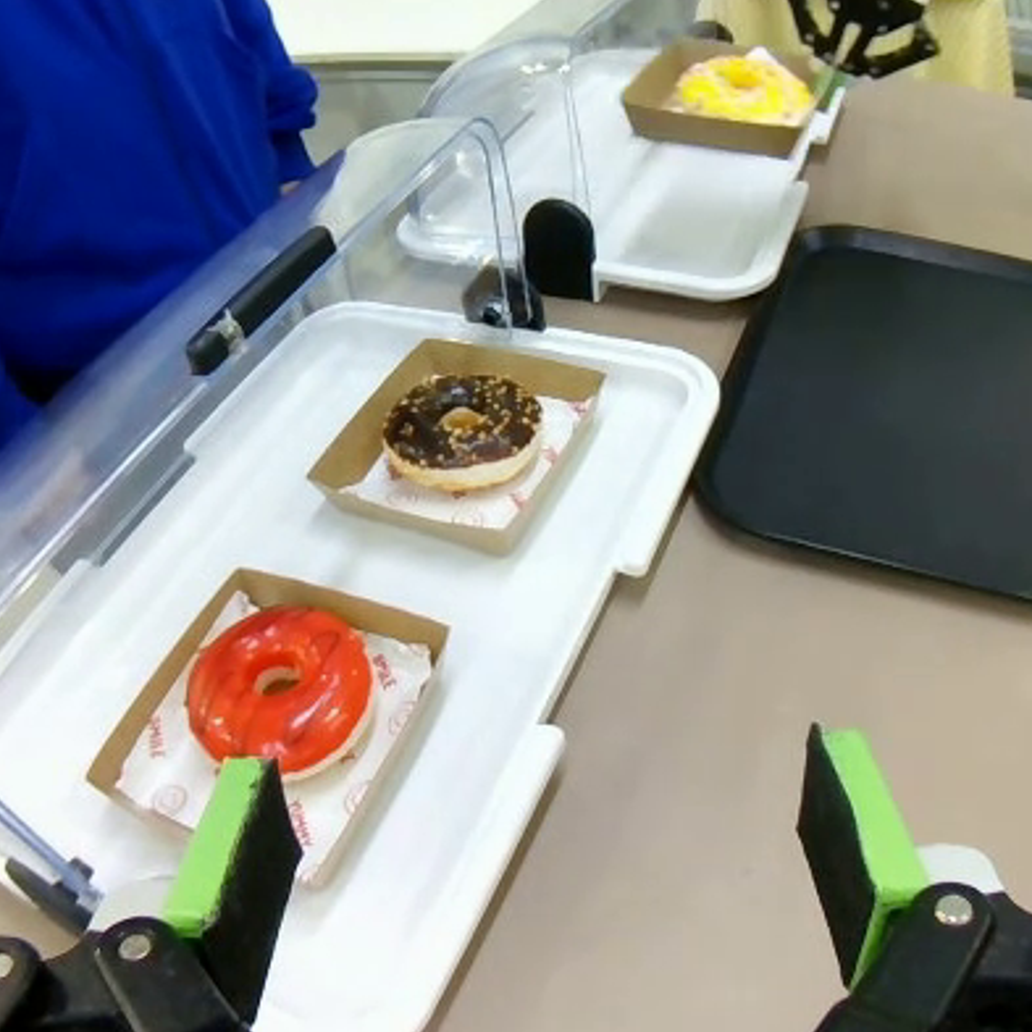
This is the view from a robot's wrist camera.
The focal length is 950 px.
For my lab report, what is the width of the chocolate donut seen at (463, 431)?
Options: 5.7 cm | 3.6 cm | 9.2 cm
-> 9.2 cm
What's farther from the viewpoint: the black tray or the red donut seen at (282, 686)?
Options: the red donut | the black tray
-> the black tray
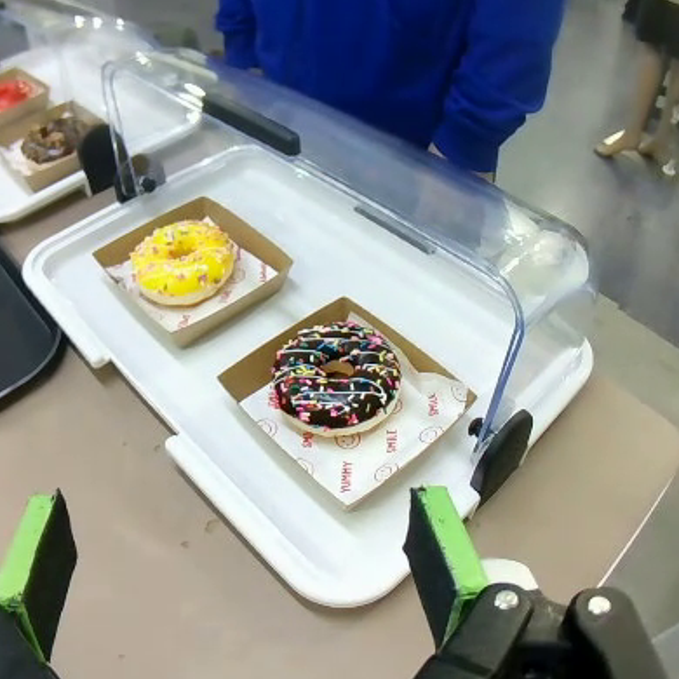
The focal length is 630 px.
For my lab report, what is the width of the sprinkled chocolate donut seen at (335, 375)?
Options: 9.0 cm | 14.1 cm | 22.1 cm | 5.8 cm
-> 9.0 cm
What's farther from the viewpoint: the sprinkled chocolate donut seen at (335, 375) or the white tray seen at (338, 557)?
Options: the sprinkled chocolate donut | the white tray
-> the sprinkled chocolate donut
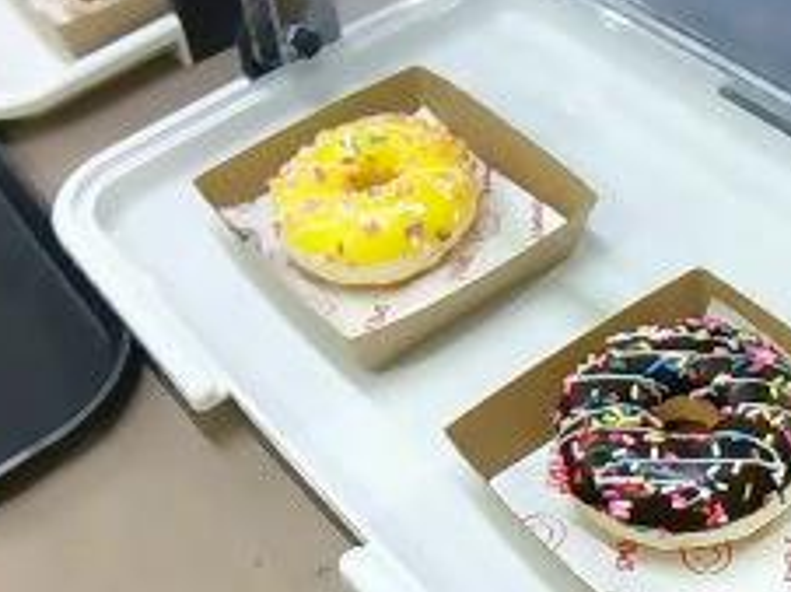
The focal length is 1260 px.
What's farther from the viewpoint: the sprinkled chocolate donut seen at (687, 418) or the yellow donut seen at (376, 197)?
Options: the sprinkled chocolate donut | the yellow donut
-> the yellow donut
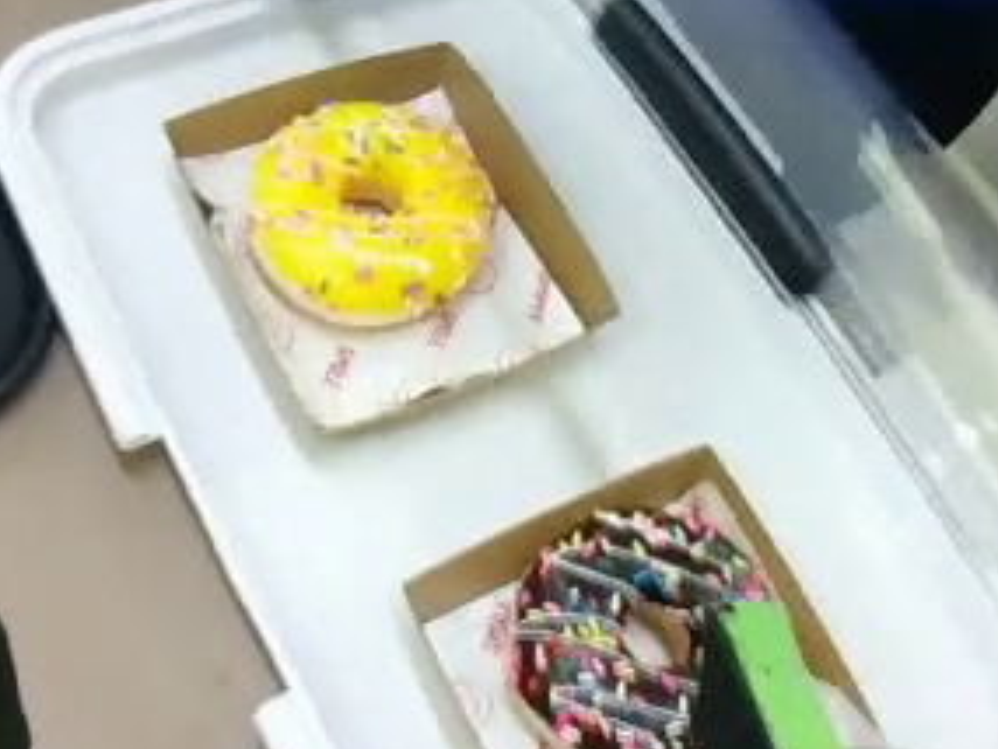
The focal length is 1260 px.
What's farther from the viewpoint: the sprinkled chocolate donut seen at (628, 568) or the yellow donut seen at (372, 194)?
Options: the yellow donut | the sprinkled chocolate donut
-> the yellow donut
